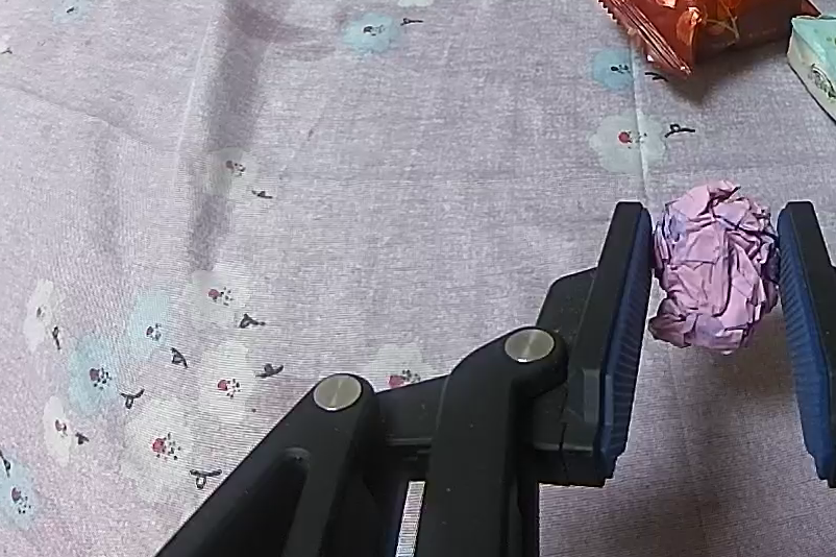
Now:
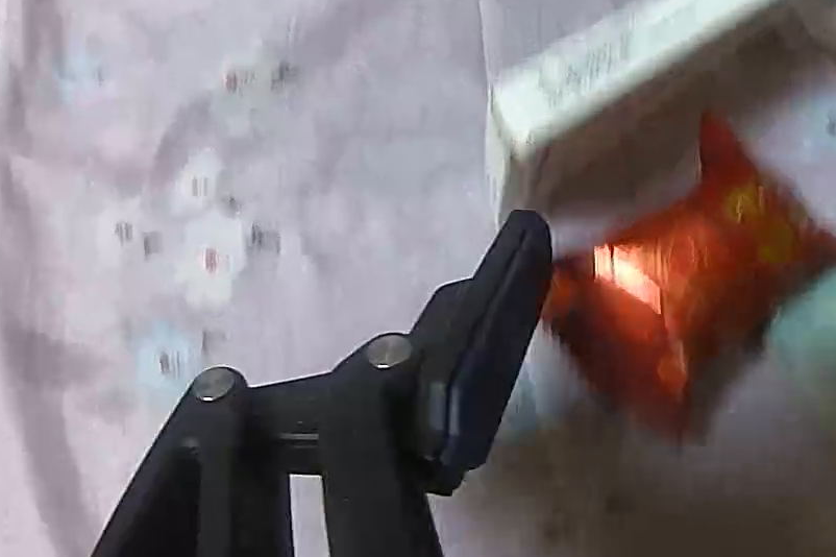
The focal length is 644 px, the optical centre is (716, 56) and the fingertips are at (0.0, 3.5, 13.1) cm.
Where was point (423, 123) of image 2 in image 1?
out of view
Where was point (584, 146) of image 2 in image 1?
out of view
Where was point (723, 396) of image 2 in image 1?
[758, 76]
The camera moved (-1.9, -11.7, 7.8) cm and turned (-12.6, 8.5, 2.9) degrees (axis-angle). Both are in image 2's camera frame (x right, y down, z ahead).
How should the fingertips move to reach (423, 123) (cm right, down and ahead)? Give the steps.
Same point in image 1: out of view, so can't triangulate
Estimated depth: about 15.8 cm
Right of the camera: about -7.8 cm
Down from the camera: about 1.8 cm
From the fingertips = (right, down, depth) - fingertips = (-7.8, 1.8, 15.8) - (0.0, 3.5, 13.1) = (-7.8, -1.7, 2.7) cm
Between the fingers? no
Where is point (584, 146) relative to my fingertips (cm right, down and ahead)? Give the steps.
Same point in image 1: out of view, so can't triangulate
Estimated depth: about 13.8 cm
Right of the camera = (x - centre x) * depth / focal length = (584 - 716) * 13.8 / 644 = -2.8 cm
Down from the camera = (y - centre y) * depth / focal length = (146 - 56) * 13.8 / 644 = 1.9 cm
From the fingertips = (right, down, depth) - fingertips = (-2.8, 1.9, 13.8) - (0.0, 3.5, 13.1) = (-2.8, -1.6, 0.7) cm
Between the fingers? maybe
